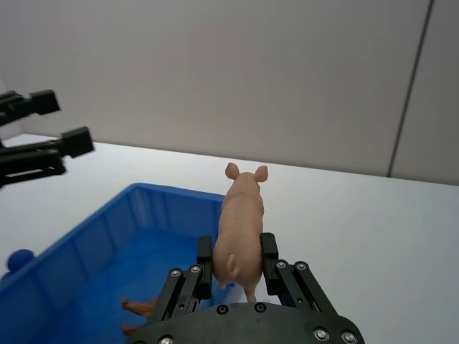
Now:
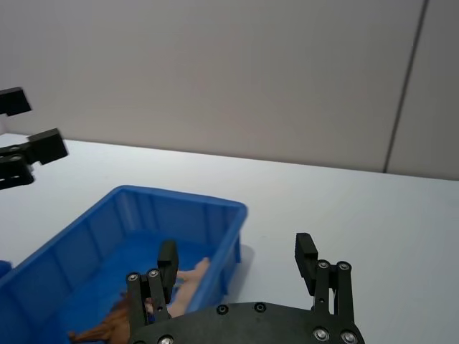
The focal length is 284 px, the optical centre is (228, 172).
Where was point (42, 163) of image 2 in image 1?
[72, 157]
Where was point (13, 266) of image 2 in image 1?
[36, 254]
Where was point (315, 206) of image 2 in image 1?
[319, 207]
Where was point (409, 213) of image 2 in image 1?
[410, 216]
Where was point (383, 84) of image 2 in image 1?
[387, 92]
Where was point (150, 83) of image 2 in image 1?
[163, 86]
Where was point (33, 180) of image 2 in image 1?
[64, 171]
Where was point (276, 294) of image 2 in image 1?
hidden
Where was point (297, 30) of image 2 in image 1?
[305, 38]
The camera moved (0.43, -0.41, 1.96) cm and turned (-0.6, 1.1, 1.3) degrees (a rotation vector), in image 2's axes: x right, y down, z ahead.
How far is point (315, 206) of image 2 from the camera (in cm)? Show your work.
In image 1: (319, 207)
Lens distortion: small
Without the rotation = (319, 207) rotated by (0.6, -1.1, -1.3) degrees = (314, 202)
Disparity in y = 202 - 206 = -4 px, too small to triangulate
Depth by eye: about 42.5 cm
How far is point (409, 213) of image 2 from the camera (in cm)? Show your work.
In image 1: (410, 216)
Lens distortion: small
Without the rotation = (410, 216) rotated by (0.6, -1.1, -1.3) degrees = (403, 208)
Disparity in x = 403 - 409 = -6 px, too small to triangulate
Depth by eye: about 39.7 cm
